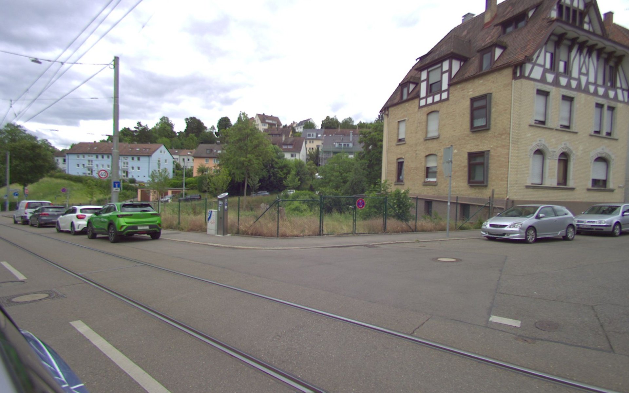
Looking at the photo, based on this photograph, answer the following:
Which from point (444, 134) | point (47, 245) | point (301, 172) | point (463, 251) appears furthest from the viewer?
point (301, 172)

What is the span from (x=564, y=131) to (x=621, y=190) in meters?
6.78

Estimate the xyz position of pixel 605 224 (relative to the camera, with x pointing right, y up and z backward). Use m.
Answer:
(12.80, -1.20, -14.12)

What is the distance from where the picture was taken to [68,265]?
8.16 metres

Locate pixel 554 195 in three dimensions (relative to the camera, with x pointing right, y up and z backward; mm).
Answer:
(13747, -16, -18332)

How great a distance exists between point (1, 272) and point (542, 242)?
54.5ft

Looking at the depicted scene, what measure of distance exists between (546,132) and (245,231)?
1697 cm

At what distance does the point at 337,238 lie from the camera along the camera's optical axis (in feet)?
41.5

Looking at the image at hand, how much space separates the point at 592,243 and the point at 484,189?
6.88m

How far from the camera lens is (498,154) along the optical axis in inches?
714

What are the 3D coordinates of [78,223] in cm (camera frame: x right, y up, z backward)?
(-1111, -133, -1571)

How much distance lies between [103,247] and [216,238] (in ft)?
12.9

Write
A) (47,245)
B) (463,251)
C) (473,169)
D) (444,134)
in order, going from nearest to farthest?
(463,251) < (47,245) < (473,169) < (444,134)

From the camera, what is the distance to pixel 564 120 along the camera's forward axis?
61.6ft

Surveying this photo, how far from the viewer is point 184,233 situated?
1623 cm

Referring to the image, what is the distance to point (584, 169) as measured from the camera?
19.3 m

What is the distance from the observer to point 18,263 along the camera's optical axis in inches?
339

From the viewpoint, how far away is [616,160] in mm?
20560

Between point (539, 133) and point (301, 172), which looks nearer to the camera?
point (539, 133)

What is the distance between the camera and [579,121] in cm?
1903

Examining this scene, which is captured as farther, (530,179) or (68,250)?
(530,179)

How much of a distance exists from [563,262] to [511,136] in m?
11.4

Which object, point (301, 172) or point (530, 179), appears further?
point (301, 172)
